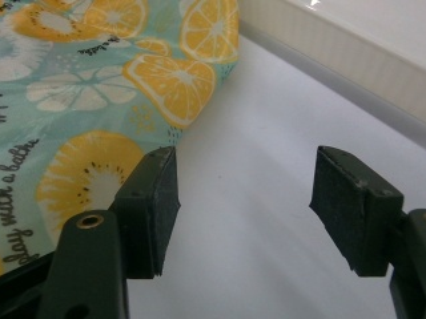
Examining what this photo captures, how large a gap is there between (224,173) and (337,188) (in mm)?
93

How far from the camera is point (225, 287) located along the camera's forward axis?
5.64 inches

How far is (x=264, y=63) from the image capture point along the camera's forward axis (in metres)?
0.21

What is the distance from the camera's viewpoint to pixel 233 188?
6.60 inches

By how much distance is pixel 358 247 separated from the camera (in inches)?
2.98

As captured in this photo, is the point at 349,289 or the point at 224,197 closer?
the point at 349,289

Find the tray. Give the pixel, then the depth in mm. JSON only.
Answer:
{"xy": [414, 73], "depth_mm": 142}

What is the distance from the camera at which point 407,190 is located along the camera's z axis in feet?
0.48

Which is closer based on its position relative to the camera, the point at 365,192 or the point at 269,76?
the point at 365,192

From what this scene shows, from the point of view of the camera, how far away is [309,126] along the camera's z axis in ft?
0.58

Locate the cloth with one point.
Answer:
(48, 105)

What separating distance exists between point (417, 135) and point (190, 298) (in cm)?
15.5

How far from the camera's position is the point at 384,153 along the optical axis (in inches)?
6.27

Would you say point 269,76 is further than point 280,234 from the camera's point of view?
Yes

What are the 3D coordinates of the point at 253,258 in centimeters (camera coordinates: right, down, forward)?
(2.1, 5.1, 14.7)

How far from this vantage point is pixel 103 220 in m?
0.07

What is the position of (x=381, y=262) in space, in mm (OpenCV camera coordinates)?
(45, 28, 74)

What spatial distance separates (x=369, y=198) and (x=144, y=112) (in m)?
0.11

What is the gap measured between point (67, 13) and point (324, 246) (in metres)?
0.23
